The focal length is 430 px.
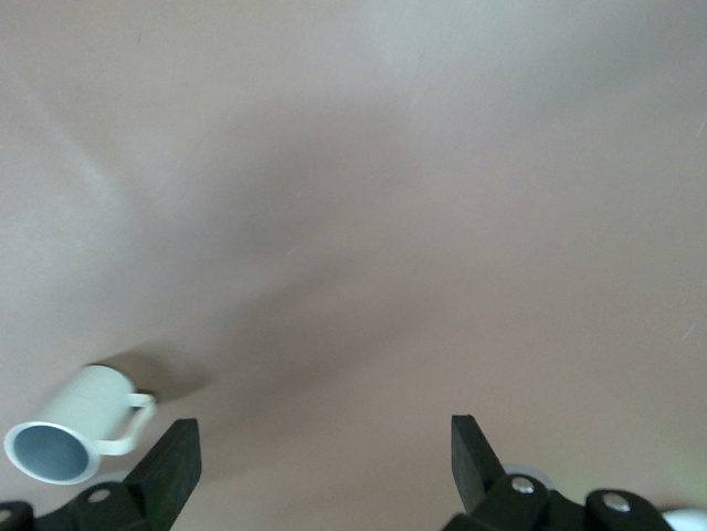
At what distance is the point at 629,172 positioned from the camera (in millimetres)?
401

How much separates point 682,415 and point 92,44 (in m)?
0.746

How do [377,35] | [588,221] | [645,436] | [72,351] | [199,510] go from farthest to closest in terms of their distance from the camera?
[199,510], [645,436], [72,351], [588,221], [377,35]

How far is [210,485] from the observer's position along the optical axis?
579mm

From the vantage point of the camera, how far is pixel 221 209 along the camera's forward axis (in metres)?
0.423

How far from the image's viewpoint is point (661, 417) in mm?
521

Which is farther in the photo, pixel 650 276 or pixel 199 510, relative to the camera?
pixel 199 510

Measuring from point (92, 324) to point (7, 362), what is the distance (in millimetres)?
124

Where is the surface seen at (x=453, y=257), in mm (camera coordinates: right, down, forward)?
(100, -10, 439)

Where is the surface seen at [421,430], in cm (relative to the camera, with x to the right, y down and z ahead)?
(8.2, 20.5, 53.5)

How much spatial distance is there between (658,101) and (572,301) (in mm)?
204

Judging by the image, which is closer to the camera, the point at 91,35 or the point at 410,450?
the point at 91,35

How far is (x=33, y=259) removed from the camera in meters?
0.446

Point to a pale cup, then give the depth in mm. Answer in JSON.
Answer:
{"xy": [72, 431], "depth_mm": 410}

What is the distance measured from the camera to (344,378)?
1.652 feet

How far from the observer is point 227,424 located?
535 millimetres

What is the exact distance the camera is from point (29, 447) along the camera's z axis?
1.410 feet

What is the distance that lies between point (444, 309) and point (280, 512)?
15.31 inches
